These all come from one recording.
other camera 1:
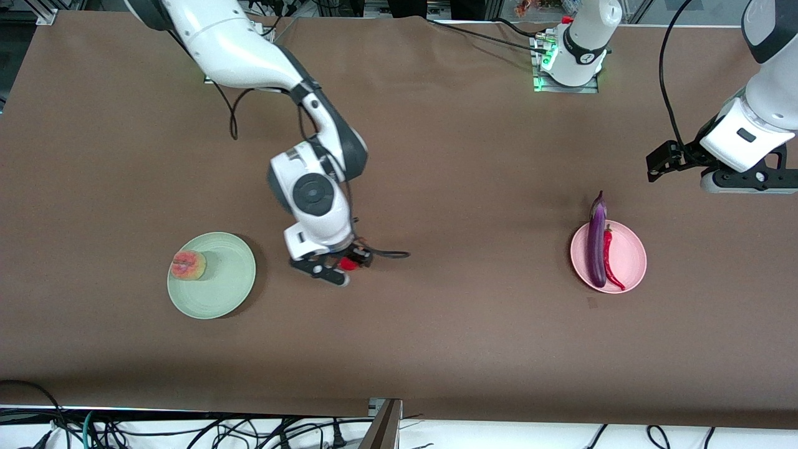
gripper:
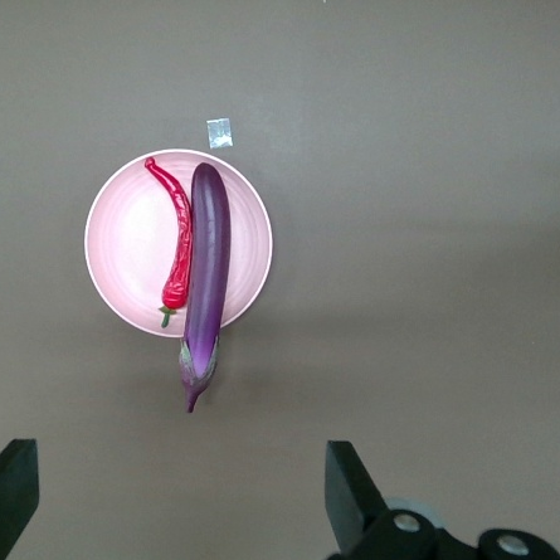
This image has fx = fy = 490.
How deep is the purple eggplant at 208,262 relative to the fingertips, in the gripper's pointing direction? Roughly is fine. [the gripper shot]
31 centimeters

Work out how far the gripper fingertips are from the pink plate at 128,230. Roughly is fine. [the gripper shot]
38 centimeters

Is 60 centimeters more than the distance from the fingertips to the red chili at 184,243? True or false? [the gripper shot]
True

